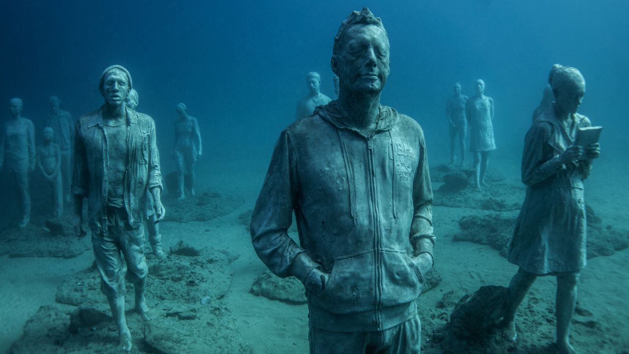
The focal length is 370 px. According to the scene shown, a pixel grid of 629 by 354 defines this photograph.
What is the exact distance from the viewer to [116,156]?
13.0 ft

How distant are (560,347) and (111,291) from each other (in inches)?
191

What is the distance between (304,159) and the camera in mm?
1911

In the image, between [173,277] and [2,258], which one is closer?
[173,277]

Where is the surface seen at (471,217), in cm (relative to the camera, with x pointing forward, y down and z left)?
(915, 100, -391)

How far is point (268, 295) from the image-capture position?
5.84m

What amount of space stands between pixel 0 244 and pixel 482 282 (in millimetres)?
10800

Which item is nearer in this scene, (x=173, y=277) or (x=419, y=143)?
(x=419, y=143)

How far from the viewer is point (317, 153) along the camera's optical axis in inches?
75.1

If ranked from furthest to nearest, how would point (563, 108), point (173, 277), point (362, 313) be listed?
1. point (173, 277)
2. point (563, 108)
3. point (362, 313)

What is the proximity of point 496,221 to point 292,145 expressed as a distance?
7.94 meters

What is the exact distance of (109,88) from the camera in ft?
12.9

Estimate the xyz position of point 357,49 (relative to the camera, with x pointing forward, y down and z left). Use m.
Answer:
(1.88, -0.66, -0.22)

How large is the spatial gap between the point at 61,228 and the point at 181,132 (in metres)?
5.23

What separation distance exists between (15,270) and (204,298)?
4.79 metres

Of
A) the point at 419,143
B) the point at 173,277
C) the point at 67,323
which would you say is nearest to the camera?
the point at 419,143

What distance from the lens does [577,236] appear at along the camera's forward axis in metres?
3.43

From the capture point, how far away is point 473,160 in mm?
12469

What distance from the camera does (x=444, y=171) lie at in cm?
1556

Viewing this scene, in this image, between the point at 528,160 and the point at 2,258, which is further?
the point at 2,258

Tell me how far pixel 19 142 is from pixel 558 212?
41.3ft

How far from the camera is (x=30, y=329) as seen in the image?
4.68 meters

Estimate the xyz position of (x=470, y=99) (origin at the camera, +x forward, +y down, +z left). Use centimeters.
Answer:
(1263, -267, -536)
